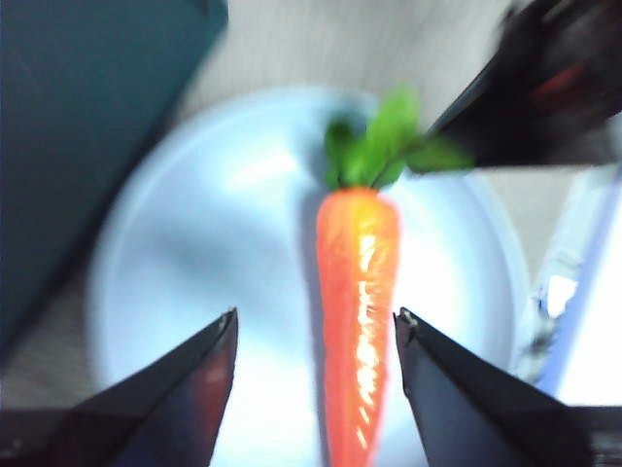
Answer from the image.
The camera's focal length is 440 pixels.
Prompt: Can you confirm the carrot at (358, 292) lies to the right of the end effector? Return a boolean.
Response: True

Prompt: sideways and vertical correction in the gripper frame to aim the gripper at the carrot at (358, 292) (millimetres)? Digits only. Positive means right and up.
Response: 19, -29

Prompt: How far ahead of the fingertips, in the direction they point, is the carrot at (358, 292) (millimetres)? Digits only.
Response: 75

